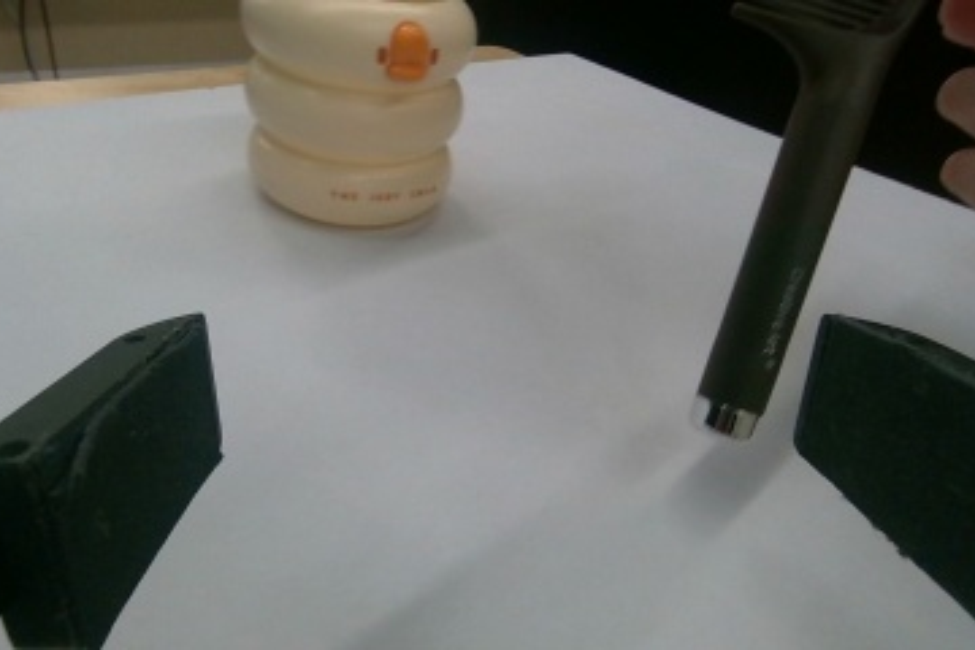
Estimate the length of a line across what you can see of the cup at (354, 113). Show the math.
Real size ≈ 9.3 cm
Opposite edges: (253, 113), (459, 113)
Size in the image = 459 − 253 = 206 px
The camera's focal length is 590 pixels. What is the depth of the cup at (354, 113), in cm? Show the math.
Depth = focal length × real size / size in the image = 590 × 9.3 / 206 = 26.6 cm
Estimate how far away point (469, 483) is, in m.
0.182
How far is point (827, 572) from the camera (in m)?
0.175
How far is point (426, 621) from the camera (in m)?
0.147
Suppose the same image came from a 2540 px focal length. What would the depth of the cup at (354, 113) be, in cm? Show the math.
Depth = focal length × real size / size in the image = 2540 × 9.3 / 206 = 114.7 cm
